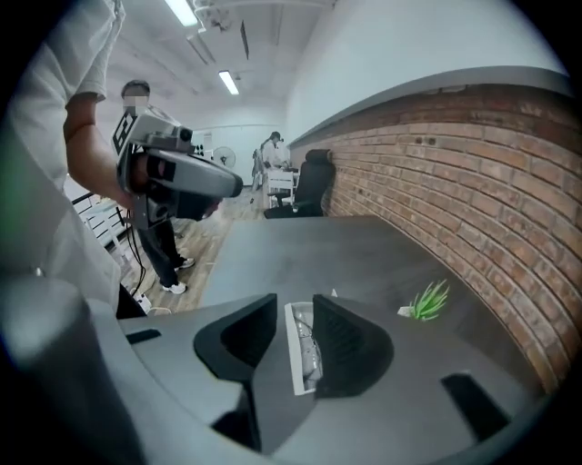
The distance between the lens and the spot at (205,257) is 56.8 inches.
The camera's distance to the spot at (285,350) comes out to 7.5 inches.
Comparing how far the spot at (363,279) and the spot at (199,192) are from the camera, the nearer is the spot at (199,192).
Between the spot at (274,263) and the spot at (209,113), the object deeper in the scene is the spot at (209,113).
The Euclidean distance from the spot at (205,257) to the spot at (209,113) measures 177.0 inches.
The spot at (346,240) appears at a camera distance of 20.3 inches.
